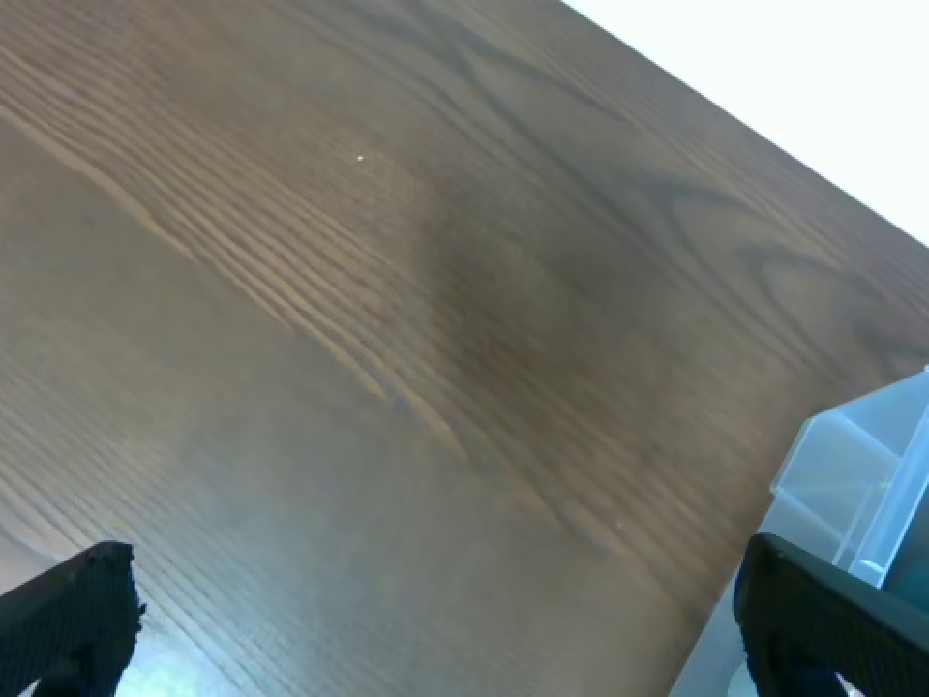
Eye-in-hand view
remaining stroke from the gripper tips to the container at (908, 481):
0.162 m
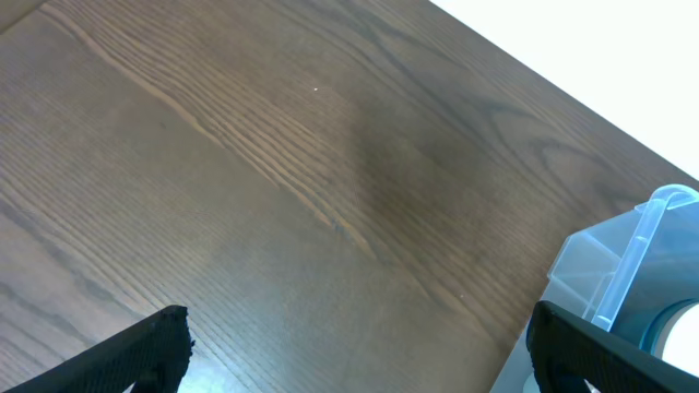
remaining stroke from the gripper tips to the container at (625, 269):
0.163 m
